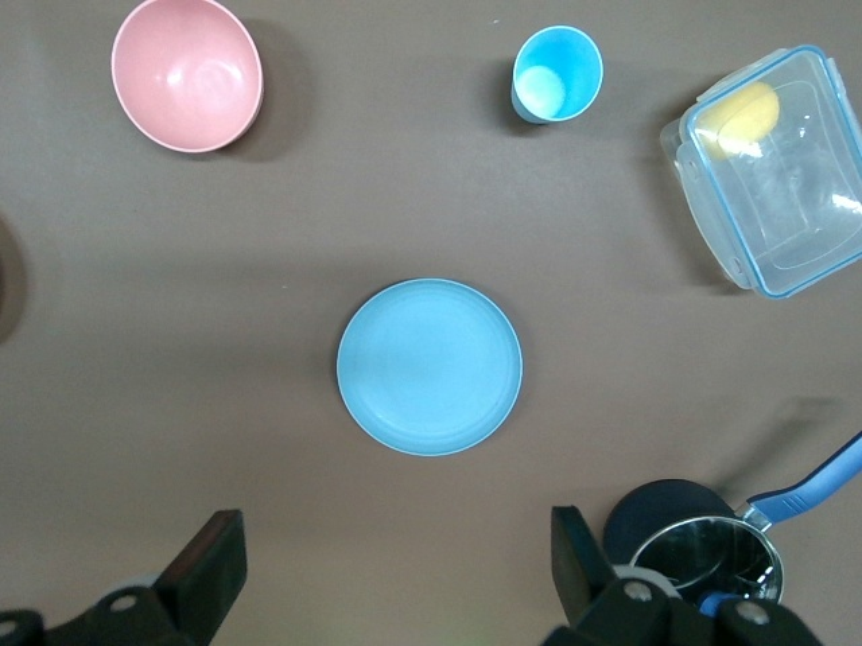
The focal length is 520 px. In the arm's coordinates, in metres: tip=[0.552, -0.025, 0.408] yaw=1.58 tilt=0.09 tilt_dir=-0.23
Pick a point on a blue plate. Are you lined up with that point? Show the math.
Blue plate: at (428, 353)
Spot straight below the gripper: (428, 302)
Error right in the picture ≈ -0.001 m
Error up in the picture ≈ -0.057 m
Picture right, in the arm's axes = (cos(yaw), sin(yaw)) = (cos(1.58), sin(1.58)) = (-0.009, 1.000)
Picture up, in the arm's axes = (-sin(yaw), cos(yaw)) = (-1.000, -0.009)
Move = error right × picture right + error up × picture up = -0.001 × (-0.009, 1.000) + (-0.057) × (-1.000, -0.009) = (0.057, 0.000) m
New position = tip + move = (0.552, -0.025) + (0.057, 0.000) = (0.609, -0.025) m
Length of the move = √(0.057² + 0.000²) = 0.057 m
Lined up (within 0.02 m)? 0.057 ≥ 0.02, so no
